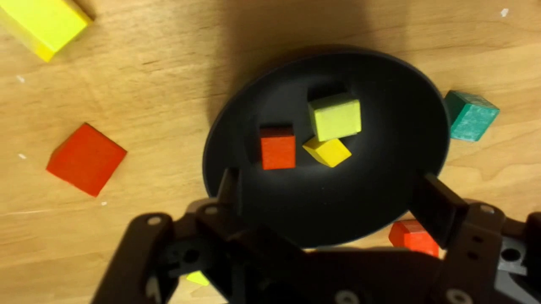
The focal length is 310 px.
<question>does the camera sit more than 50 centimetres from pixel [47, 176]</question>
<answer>No</answer>
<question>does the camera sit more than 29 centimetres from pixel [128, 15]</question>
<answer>No</answer>
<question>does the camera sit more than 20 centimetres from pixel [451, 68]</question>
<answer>Yes</answer>
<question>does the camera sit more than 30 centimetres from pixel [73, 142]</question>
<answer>No</answer>
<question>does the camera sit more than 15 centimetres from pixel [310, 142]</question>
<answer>Yes</answer>
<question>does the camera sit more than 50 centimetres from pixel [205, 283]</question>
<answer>No</answer>
